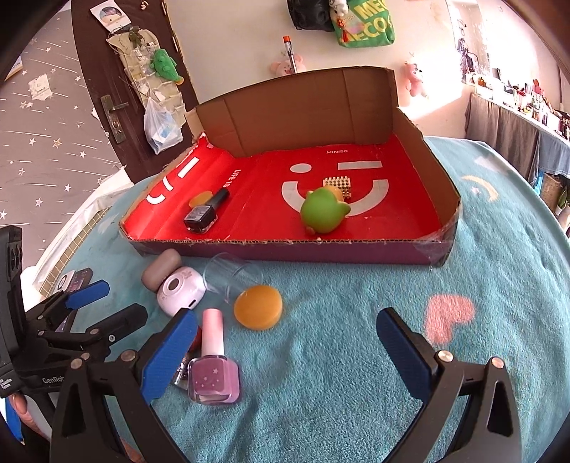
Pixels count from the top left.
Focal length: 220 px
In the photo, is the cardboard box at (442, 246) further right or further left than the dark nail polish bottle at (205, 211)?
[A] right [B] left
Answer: A
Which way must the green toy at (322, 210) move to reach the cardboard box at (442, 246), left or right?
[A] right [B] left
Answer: A
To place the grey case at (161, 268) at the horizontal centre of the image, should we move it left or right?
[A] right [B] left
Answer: A
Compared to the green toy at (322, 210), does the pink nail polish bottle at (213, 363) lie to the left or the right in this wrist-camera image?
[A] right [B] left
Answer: B
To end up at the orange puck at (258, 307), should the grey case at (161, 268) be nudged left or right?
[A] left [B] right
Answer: B
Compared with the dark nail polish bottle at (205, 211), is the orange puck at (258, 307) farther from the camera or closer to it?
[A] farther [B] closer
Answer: B
